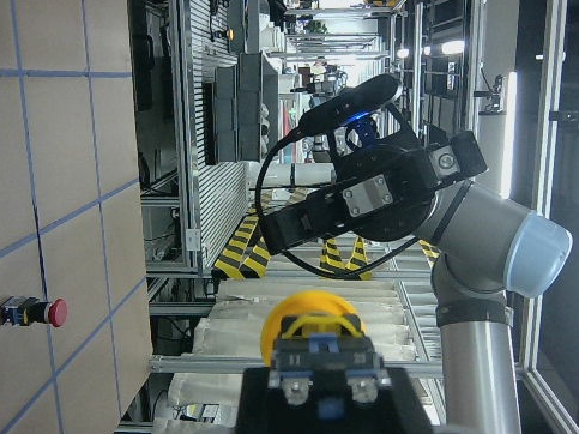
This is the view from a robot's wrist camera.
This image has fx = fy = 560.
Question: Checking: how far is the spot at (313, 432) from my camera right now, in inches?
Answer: Roughly 5.3 inches

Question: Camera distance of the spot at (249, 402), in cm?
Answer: Roughly 13.8 centimetres

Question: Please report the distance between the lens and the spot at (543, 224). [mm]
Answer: Roughly 501 millimetres

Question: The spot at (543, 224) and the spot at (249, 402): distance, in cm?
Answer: Roughly 43.6 centimetres

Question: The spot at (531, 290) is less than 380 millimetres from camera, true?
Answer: No

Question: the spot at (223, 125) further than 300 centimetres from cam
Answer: No

